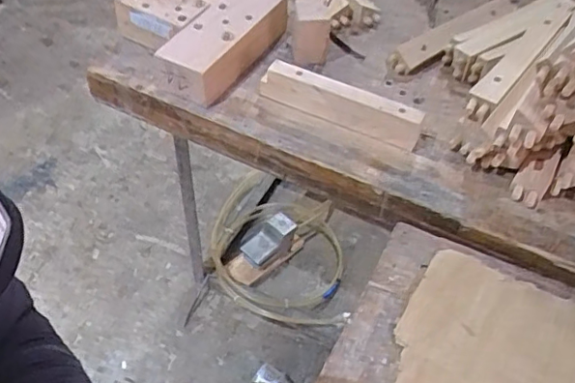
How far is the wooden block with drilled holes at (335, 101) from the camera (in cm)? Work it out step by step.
Opposite edges: (262, 77), (420, 134)
True size: about 23.0 cm
Size in pixels = sqrt((420 - 262)^2 + (134 - 77)^2) = 168 px
Focal length: about 570 px
Distance from the camera = focal length * true size / size in pixels = 570 * 23.0 / 168 = 78.0 cm
